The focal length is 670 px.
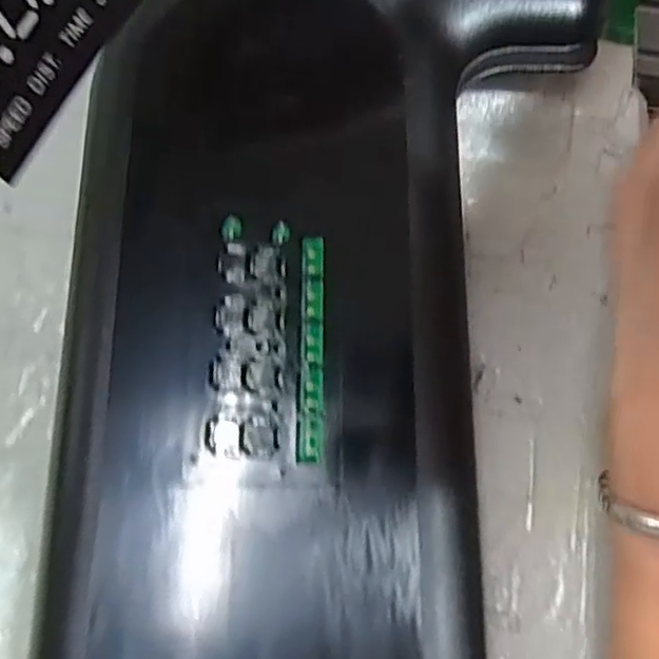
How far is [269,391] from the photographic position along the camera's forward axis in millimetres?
223

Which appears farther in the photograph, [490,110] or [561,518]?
[490,110]

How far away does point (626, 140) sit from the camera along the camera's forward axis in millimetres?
282

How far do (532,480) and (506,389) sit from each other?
3.5 cm

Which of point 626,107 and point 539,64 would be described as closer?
point 539,64

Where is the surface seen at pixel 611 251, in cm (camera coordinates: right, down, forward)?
(11.9, -3.3, 27.4)

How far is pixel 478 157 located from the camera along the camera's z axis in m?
0.280

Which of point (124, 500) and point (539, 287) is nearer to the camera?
point (124, 500)

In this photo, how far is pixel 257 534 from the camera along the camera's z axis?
21.4cm

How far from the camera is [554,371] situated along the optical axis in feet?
0.873

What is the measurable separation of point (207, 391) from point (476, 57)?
0.550 ft

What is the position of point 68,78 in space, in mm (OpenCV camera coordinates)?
(-66, -64, 168)

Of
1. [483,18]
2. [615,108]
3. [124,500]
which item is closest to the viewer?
[124,500]

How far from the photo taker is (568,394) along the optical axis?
0.266m

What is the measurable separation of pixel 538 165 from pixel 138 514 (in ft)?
0.674

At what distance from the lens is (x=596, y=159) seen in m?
0.281

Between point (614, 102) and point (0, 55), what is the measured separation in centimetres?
24.9

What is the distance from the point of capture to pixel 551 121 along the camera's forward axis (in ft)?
0.942

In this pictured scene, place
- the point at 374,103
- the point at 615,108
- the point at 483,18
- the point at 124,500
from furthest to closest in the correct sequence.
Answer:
the point at 374,103 → the point at 615,108 → the point at 483,18 → the point at 124,500

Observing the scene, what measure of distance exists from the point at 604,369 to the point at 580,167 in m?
0.088

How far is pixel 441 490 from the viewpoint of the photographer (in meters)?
0.217

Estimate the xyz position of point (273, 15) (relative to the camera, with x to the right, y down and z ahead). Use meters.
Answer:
(-0.026, -0.148, 0.304)

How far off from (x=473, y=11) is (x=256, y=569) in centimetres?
22.0
